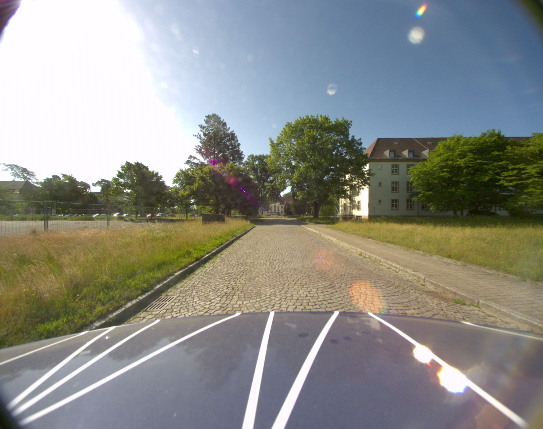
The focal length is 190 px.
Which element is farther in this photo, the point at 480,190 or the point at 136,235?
the point at 480,190

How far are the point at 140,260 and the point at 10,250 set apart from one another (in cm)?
308

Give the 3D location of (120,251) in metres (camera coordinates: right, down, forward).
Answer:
(-4.67, 1.06, 5.87)

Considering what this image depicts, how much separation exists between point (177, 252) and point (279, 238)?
6761mm

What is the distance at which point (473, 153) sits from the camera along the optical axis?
26329 millimetres

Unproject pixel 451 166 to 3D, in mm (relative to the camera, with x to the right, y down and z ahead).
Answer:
(29236, -8192, 31117)

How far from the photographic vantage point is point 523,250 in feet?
19.2

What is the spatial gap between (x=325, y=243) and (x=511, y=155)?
3505 cm

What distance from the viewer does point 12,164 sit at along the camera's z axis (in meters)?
73.0

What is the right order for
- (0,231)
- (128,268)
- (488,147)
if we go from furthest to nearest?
(488,147)
(0,231)
(128,268)

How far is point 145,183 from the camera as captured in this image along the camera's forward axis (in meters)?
36.0

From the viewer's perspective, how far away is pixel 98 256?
502 centimetres

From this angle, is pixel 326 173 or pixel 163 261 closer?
pixel 163 261

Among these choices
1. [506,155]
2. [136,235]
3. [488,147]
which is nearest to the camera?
[136,235]

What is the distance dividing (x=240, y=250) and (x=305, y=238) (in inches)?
206

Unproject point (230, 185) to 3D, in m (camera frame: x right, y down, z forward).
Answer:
(-7.84, -5.71, 35.43)

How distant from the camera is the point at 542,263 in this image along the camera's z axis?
181 inches

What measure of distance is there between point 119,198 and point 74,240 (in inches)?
1460

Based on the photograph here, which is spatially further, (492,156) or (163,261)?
(492,156)

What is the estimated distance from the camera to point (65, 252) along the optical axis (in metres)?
5.66

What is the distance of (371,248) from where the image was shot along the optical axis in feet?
28.9

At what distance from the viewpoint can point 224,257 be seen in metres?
7.91

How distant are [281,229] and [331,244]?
8.21m
